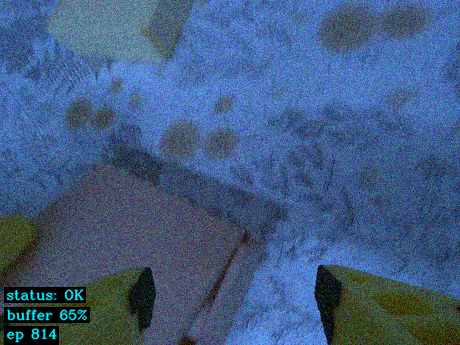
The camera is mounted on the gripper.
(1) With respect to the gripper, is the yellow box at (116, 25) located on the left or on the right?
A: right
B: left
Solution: B
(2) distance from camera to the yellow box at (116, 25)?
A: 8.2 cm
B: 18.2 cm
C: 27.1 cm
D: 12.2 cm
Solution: C
